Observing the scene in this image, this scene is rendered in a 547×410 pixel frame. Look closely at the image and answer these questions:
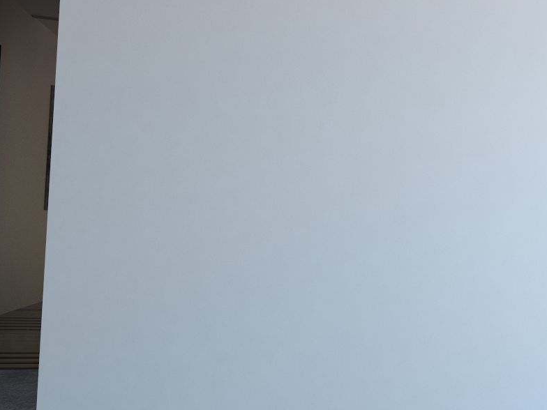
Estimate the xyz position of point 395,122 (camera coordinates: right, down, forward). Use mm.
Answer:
(385, -260, 1907)

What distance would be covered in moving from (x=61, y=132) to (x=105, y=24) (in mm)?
353

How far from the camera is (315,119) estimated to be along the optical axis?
6.27ft

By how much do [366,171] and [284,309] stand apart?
1.64ft

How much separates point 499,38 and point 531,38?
104 mm

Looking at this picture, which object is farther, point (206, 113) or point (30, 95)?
point (30, 95)

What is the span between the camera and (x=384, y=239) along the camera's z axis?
1896mm

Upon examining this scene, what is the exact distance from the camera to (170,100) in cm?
192

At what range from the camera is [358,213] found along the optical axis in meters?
1.90

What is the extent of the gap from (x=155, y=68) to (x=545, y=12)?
125 centimetres

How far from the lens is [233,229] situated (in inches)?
74.8

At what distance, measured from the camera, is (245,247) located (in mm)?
1899

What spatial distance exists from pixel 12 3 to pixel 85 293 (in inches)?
157

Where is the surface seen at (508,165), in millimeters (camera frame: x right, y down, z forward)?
(748, -126, 1899)

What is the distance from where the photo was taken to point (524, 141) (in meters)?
1.90

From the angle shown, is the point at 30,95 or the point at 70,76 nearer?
the point at 70,76

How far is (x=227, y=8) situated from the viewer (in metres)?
1.92

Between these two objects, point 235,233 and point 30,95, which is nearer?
point 235,233

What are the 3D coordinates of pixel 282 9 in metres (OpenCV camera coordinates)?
(0.03, -0.61, 1.92)

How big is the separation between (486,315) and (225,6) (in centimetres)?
126

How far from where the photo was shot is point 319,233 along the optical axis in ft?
6.23
